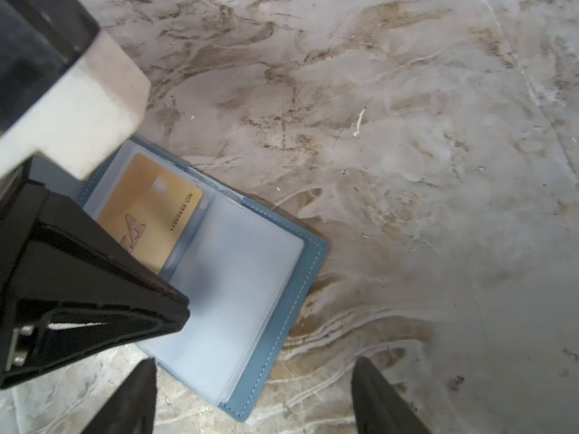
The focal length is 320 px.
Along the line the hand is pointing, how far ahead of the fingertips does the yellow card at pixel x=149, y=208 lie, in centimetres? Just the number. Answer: 11.4
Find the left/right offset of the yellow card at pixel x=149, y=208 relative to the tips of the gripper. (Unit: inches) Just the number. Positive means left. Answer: 2.5
